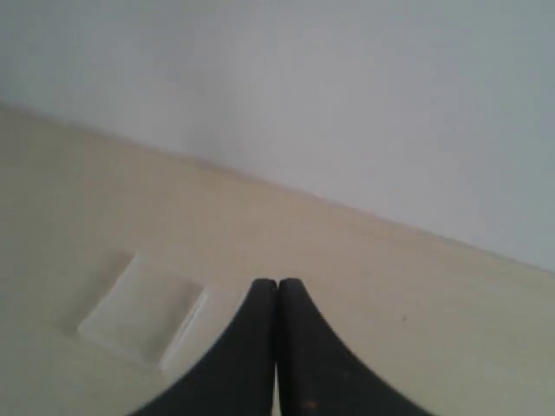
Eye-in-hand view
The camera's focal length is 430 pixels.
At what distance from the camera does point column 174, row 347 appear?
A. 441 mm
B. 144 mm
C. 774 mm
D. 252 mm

A. 441 mm

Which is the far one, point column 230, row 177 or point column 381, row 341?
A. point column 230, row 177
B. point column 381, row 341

A. point column 230, row 177

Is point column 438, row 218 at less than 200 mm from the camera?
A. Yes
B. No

B. No

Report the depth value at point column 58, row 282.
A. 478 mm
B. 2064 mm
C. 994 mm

A. 478 mm

